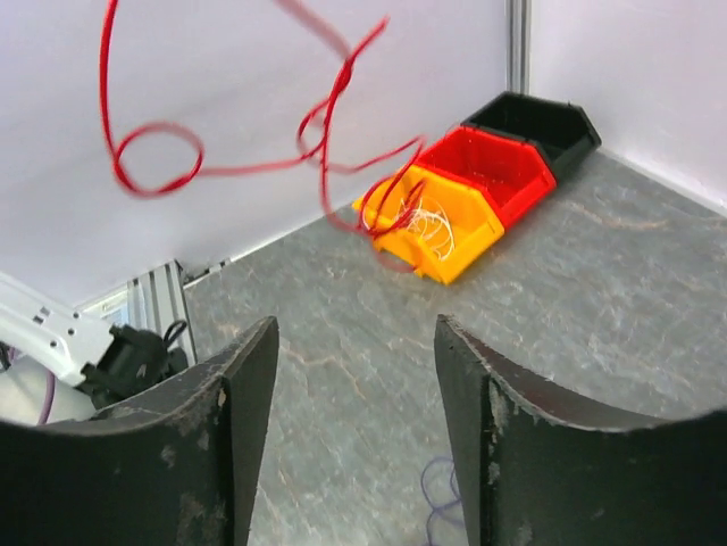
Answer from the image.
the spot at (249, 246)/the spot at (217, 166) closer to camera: spot at (217, 166)
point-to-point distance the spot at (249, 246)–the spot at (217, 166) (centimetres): 17.1
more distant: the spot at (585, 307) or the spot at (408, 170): spot at (408, 170)
